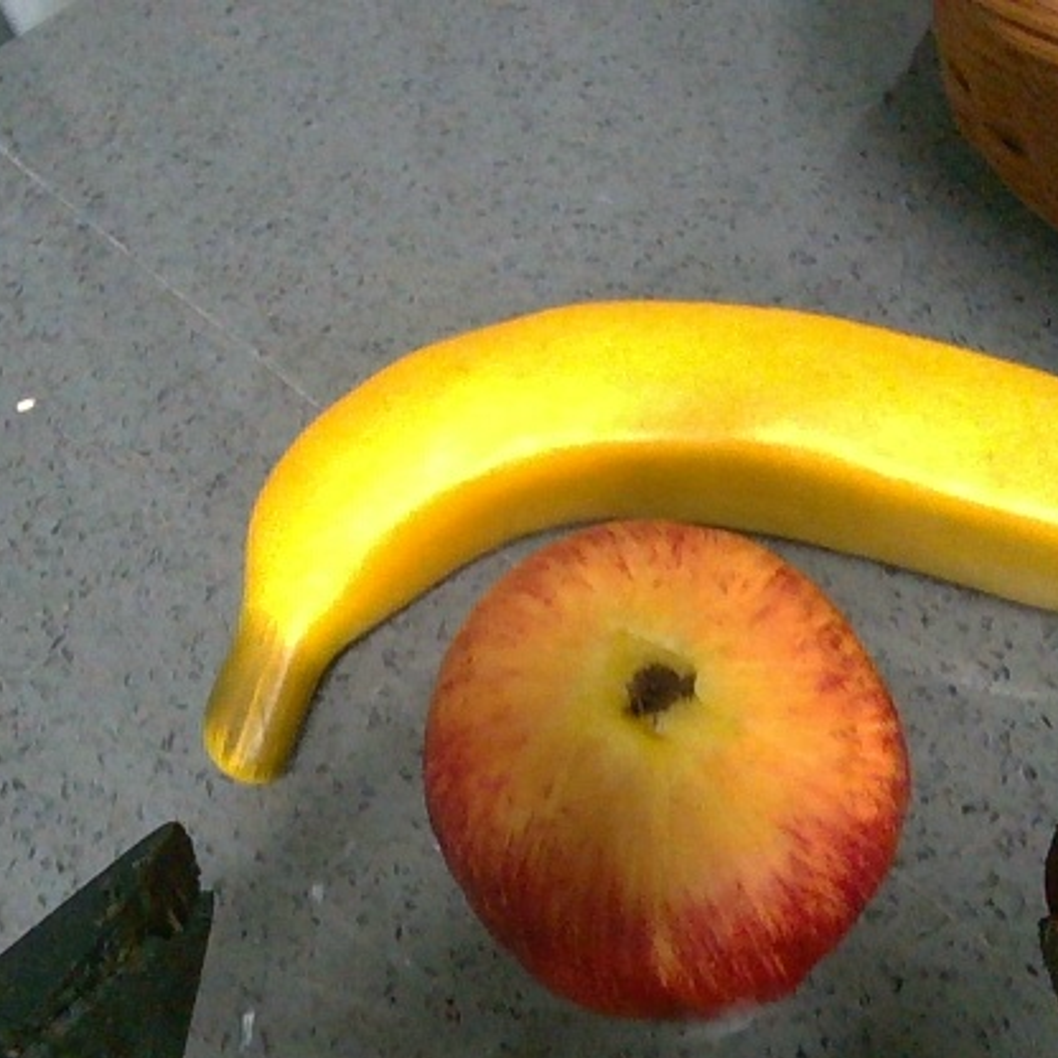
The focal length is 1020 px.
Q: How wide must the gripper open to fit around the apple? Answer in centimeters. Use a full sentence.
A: Side to side, the width of the apple is about 6.2 centimetres.
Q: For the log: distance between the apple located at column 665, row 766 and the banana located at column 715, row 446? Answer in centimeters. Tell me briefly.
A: Straight-line distance, the apple to the banana: 7.3 centimetres.
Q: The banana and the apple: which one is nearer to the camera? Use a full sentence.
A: Out of the banana and the apple, closest to the camera is the apple.
